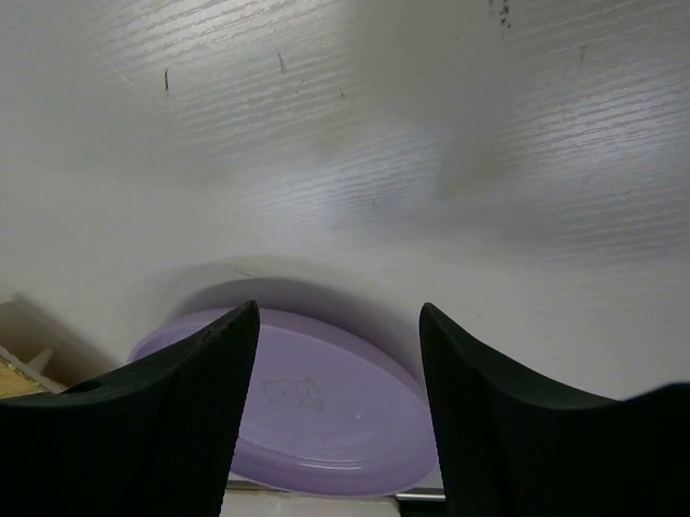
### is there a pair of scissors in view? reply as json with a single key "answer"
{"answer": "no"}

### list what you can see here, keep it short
purple dish, dark gripper fingers, scuffed pale surface, part of a box-like object

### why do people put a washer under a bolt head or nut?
it spreads the load so the bolt or nut doesn't dig into the surface.

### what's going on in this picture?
a gripper's two dark fingers are held over a light purple dish near the edge of a scuffed, whitish surface.

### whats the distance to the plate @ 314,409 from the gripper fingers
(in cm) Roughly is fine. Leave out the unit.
16

